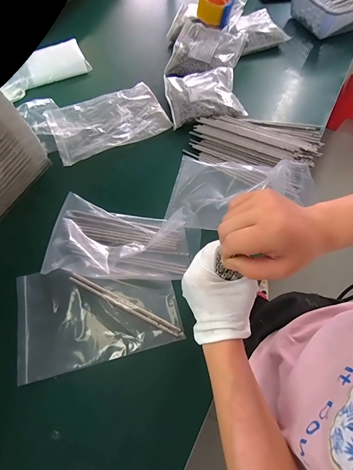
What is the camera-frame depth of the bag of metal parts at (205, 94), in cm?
72.9
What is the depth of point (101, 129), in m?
0.703
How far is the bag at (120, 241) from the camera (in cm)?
57.0
